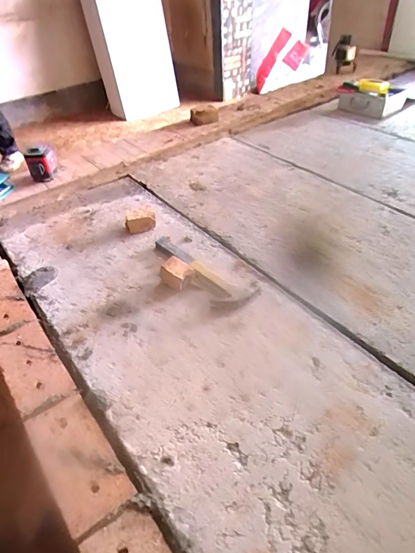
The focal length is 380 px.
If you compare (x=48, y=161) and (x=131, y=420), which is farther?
(x=48, y=161)

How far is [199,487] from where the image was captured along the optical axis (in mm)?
609

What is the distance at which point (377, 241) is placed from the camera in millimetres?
1076

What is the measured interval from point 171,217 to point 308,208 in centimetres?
44.2

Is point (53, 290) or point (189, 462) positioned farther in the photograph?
point (53, 290)

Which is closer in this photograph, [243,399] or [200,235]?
[243,399]

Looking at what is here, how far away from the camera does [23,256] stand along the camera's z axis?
1099mm

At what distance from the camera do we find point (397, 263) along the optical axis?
1008 mm

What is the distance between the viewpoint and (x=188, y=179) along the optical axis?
4.571 feet

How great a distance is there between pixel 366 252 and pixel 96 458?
0.827 metres

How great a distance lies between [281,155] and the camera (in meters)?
1.504

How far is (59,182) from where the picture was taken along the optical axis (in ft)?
4.639

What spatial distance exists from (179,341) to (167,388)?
118mm

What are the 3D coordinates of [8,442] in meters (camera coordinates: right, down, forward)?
(-0.725, 0.605, 1.380)

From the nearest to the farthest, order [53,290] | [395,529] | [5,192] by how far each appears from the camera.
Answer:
[395,529], [53,290], [5,192]

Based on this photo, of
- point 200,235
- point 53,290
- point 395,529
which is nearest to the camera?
point 395,529

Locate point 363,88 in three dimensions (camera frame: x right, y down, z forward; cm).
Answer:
(72.2, -87.3, 175.9)

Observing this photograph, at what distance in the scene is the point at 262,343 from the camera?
0.827 meters

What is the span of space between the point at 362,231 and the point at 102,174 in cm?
99.3

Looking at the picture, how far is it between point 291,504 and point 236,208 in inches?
34.15

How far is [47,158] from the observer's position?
1.384 meters

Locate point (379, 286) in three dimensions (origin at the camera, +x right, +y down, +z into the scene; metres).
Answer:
(0.426, 0.024, 0.942)

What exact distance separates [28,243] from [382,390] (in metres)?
1.037
